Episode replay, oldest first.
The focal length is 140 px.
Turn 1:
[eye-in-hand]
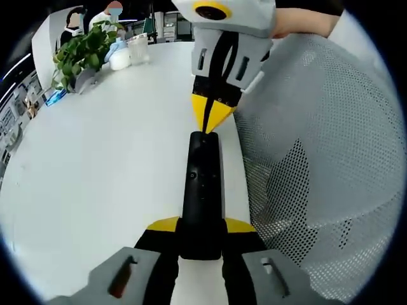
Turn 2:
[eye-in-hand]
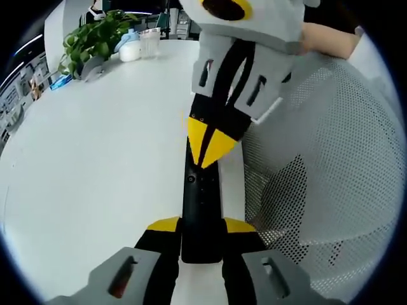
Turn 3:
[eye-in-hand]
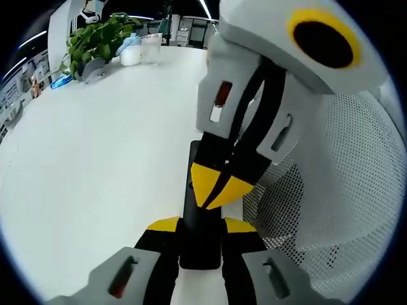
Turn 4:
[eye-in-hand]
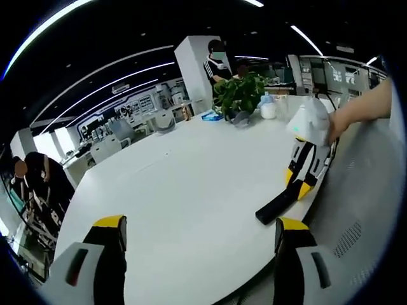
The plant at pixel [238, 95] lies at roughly 27.0 inches from the camera.
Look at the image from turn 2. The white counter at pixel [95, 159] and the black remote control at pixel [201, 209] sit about 6.1 inches from each other.
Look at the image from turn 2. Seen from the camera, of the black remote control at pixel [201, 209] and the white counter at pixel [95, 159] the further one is the white counter.
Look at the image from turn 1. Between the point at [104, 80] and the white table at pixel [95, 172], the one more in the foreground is the white table at pixel [95, 172].
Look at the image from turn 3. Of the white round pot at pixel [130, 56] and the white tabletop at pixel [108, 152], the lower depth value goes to the white tabletop.
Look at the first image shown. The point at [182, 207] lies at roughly 5.2 inches from the camera.
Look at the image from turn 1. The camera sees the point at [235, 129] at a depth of 8.0 inches.
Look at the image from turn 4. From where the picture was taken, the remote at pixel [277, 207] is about 8.8 inches away.
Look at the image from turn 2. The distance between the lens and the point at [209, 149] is 4.3 inches.
